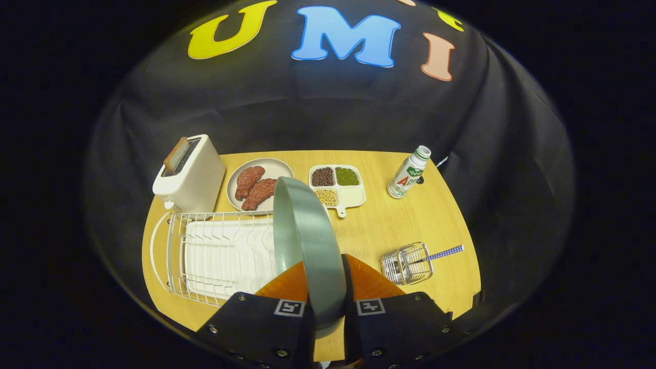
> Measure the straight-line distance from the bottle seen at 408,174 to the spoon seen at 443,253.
The straight-line distance between the bottle seen at 408,174 and the spoon seen at 443,253 is 9.6 in.
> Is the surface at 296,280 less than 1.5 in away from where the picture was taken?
nope
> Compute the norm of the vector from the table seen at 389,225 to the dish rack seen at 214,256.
The vector from the table seen at 389,225 to the dish rack seen at 214,256 has a length of 18.4 in.
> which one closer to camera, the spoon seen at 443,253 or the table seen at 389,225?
Of the spoon seen at 443,253 and the table seen at 389,225, the shallower in depth is the spoon.
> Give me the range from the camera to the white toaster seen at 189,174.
Measured from the camera, the white toaster seen at 189,174 is 10.9 in away.
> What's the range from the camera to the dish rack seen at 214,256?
The camera depth at the dish rack seen at 214,256 is 11.9 in.
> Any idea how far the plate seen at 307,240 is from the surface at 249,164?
distance from the plate seen at 307,240 to the surface at 249,164 is roughly 19.3 in
